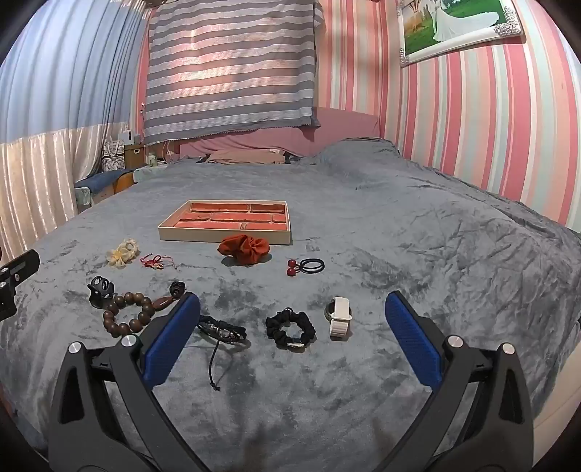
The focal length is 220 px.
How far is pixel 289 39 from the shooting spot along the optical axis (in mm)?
1550

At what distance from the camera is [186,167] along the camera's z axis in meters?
1.476

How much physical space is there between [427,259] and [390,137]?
5.987 ft

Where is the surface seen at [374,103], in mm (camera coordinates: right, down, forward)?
(901, -1370, 2006)

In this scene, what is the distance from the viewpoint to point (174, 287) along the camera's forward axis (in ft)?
1.053

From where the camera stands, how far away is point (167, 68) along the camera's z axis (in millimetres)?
1554

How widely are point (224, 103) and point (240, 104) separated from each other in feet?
0.509

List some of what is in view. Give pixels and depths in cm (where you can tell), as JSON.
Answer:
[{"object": "white watch", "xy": [339, 317], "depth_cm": 28.1}, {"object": "red cord bracelet", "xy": [155, 261]}, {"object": "rust scrunchie", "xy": [243, 248], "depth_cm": 41.0}, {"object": "black cord bracelet", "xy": [221, 332]}, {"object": "bedspread", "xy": [399, 236], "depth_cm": 53.9}, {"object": "black scrunchie", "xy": [290, 328], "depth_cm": 29.7}]

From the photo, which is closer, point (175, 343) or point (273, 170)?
point (175, 343)

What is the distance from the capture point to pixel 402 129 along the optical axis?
1.636 meters

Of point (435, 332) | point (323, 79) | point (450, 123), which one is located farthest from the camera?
point (323, 79)

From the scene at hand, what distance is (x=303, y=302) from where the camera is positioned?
0.350 m

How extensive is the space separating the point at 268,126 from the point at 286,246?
69.06 inches

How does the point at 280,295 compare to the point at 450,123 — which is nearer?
the point at 280,295

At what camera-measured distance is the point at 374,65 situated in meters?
1.813

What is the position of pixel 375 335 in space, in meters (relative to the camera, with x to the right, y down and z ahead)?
(0.122, 0.151, 0.282)

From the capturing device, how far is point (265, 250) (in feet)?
1.470

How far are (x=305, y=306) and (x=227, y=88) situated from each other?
6.945ft
